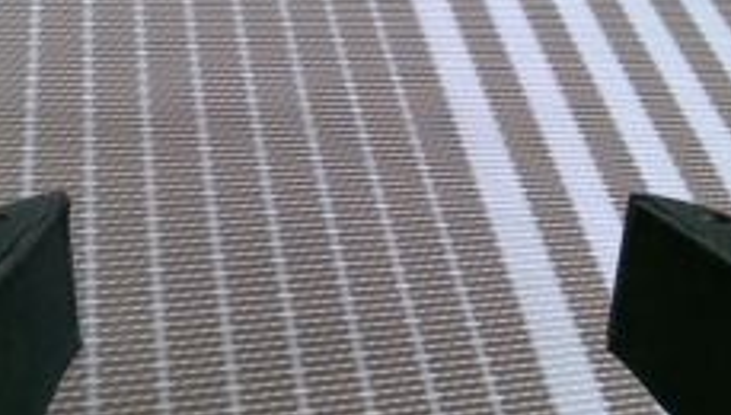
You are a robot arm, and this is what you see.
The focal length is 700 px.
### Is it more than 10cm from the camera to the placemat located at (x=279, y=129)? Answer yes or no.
yes

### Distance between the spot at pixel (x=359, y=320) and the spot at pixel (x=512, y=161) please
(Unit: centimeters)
Roughly 6.0cm.

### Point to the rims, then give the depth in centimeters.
I can't find the rims in this picture.

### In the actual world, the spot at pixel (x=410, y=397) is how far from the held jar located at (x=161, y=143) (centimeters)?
I can't spot any held jar.

